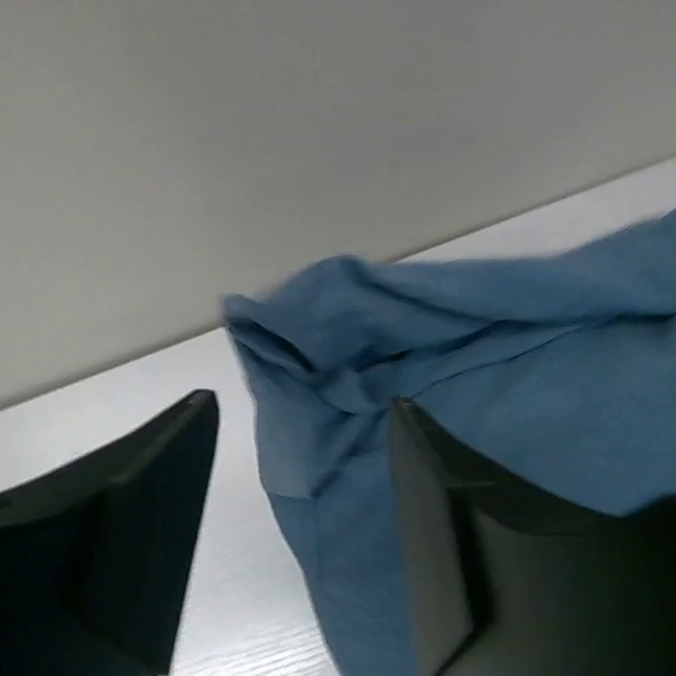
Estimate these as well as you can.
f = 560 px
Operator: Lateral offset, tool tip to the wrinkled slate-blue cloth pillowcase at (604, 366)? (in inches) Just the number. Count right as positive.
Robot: 8.3
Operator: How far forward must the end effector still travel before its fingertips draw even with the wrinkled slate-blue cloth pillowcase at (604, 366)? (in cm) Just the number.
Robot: 16.0
